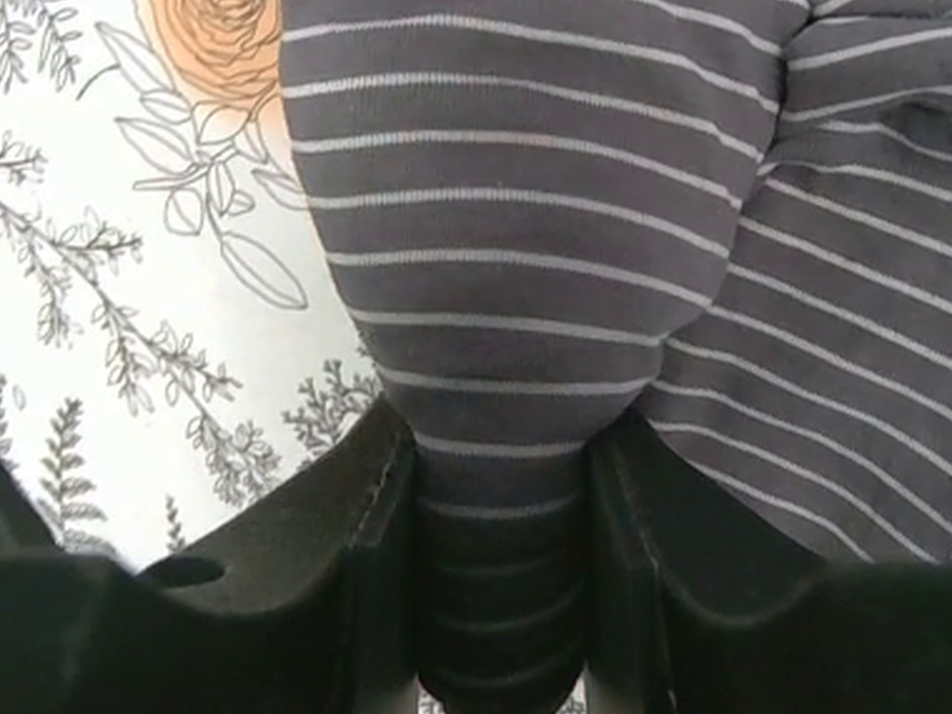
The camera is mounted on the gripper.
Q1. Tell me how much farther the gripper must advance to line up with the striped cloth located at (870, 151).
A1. 0.4 in.

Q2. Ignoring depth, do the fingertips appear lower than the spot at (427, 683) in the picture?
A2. No.

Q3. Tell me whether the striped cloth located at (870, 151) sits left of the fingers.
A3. No.

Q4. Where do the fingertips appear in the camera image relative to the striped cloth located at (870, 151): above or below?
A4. Below.

